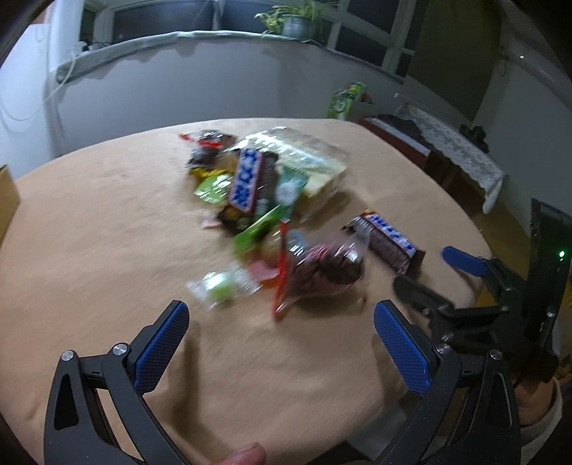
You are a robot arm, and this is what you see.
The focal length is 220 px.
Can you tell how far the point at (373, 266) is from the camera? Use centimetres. about 17.9 centimetres
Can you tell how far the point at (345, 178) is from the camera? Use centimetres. about 27.0 centimetres
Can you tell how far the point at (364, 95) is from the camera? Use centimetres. about 80.5 centimetres
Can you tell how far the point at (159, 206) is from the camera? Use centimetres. about 18.4 centimetres
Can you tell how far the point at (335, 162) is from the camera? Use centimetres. about 22.0 centimetres
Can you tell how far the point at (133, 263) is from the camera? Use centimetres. about 14.0 centimetres
